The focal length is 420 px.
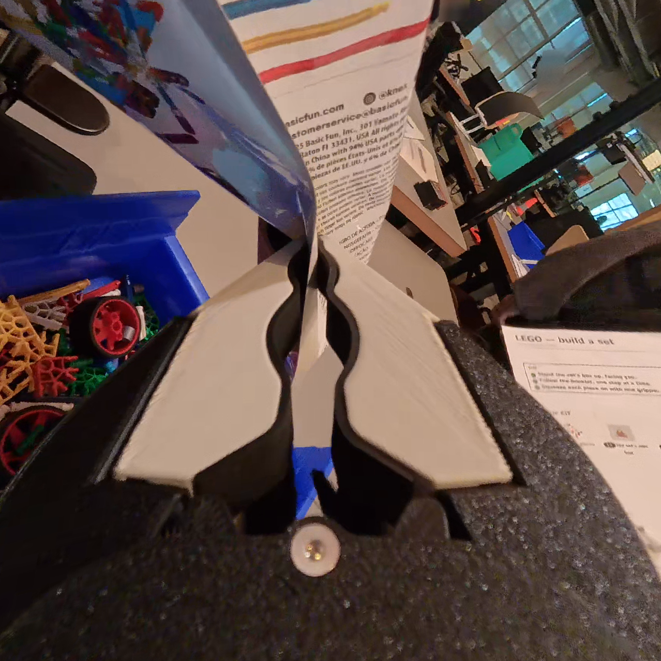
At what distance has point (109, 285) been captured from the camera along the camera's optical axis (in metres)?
0.306

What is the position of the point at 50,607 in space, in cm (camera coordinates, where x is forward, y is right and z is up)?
(4.9, -3.1, -3.0)

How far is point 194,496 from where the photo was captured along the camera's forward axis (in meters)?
0.064

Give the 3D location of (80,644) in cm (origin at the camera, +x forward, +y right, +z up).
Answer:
(4.7, -2.6, -3.2)

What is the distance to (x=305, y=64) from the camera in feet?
0.287

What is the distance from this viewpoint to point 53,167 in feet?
1.022

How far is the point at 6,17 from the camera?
0.255 feet

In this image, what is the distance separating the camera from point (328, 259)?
0.386 feet

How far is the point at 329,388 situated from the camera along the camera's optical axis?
0.482m

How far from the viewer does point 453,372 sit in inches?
3.32

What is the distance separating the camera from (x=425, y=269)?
85.7 cm

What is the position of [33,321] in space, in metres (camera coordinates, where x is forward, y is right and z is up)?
(0.254, -0.185, 0.007)
